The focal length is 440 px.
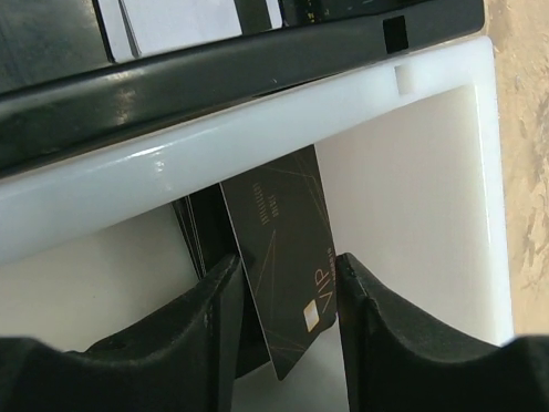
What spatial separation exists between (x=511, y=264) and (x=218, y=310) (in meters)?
0.255

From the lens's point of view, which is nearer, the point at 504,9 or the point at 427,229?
the point at 427,229

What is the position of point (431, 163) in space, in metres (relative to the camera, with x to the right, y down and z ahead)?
(0.045, -0.012, 0.122)

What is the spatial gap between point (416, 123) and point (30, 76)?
0.347 ft

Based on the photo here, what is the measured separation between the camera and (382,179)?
140 mm

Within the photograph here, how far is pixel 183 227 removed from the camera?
150mm

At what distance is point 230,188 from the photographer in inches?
5.77

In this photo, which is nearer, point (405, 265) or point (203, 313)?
point (203, 313)

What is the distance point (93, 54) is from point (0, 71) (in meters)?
0.024

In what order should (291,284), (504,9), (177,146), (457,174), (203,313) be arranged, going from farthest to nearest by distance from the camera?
1. (504,9)
2. (291,284)
3. (457,174)
4. (203,313)
5. (177,146)

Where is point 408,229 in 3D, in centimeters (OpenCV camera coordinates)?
(4.4, 0.8, 13.9)

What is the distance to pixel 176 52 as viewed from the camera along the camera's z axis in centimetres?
6.8

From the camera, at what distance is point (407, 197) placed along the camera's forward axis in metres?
0.134

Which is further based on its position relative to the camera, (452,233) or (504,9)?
(504,9)

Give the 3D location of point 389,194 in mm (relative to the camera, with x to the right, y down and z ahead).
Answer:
(37, -4, 140)

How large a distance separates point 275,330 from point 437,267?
67mm

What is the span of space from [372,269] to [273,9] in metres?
0.100

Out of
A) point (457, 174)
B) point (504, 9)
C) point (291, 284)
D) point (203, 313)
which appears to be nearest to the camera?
point (203, 313)

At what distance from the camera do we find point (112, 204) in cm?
6.4

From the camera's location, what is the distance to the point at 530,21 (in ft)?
0.852

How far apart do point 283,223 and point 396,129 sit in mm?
57

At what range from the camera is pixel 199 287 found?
0.110m

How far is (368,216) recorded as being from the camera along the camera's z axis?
0.502 feet
